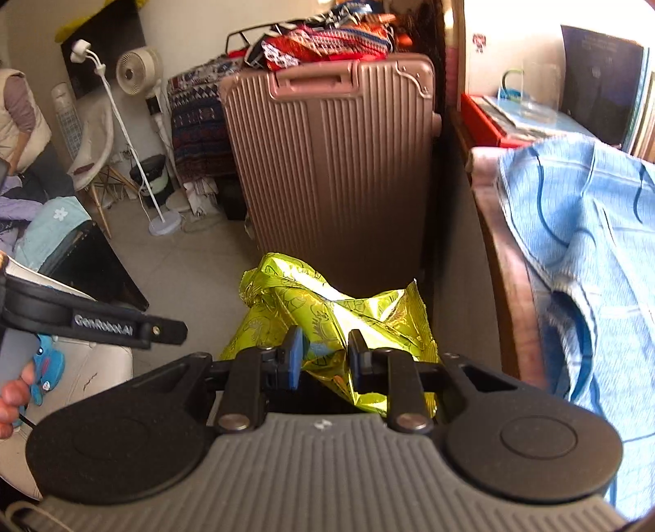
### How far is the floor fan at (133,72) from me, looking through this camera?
1118 millimeters

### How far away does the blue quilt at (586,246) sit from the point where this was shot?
162 millimeters

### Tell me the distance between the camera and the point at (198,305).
1112 millimeters

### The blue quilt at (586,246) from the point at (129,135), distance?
2208 millimeters

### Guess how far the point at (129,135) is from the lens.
1594 millimeters

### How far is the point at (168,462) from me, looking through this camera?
40 millimeters

